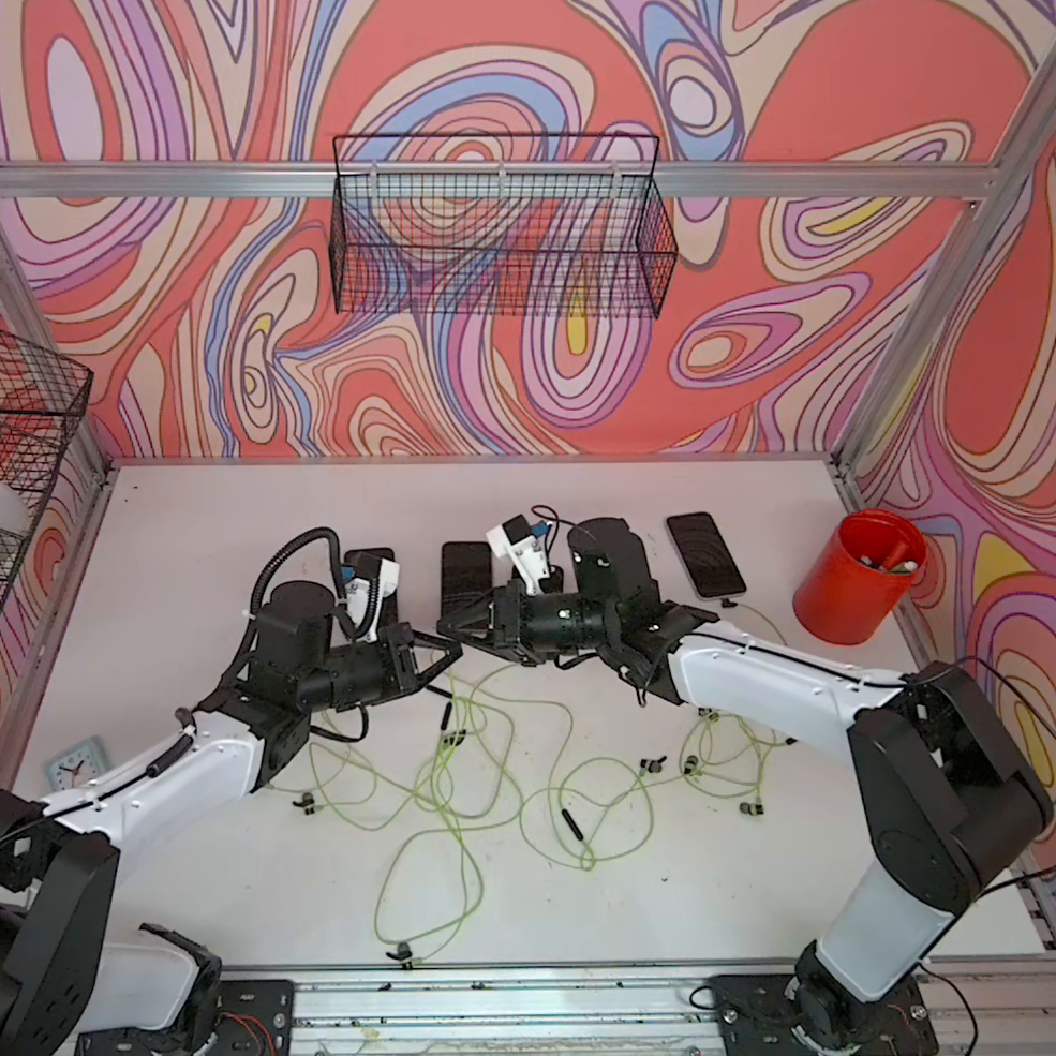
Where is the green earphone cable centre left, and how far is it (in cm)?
(420, 954), 79.5 cm
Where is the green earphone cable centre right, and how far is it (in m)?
(559, 786), 0.899 m
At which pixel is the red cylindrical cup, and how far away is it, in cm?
(871, 560), 101.3 cm
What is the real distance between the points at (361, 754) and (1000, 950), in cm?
69.5
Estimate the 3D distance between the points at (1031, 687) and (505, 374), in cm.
75.1
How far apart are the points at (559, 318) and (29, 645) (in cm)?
85.5
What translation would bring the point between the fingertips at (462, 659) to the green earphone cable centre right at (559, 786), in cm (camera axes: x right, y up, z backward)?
11.3, -15.8, -8.5
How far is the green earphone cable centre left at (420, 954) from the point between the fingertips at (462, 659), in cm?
29.9
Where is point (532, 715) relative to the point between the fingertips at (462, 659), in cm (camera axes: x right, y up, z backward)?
8.9, -9.0, -14.2
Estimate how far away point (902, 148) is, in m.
0.908
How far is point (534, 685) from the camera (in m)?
0.995
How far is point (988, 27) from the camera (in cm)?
81.3
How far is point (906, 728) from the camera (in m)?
0.482
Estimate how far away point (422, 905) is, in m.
0.826
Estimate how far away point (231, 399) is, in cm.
117.8
